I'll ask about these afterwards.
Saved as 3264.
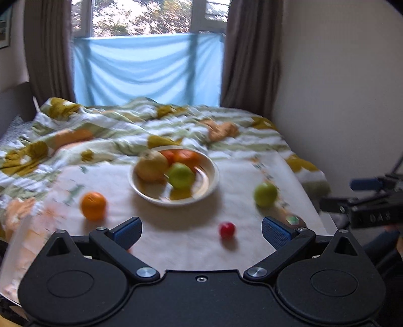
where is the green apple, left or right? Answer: Right
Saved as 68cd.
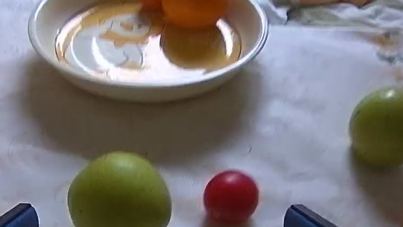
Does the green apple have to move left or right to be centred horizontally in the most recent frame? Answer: Right
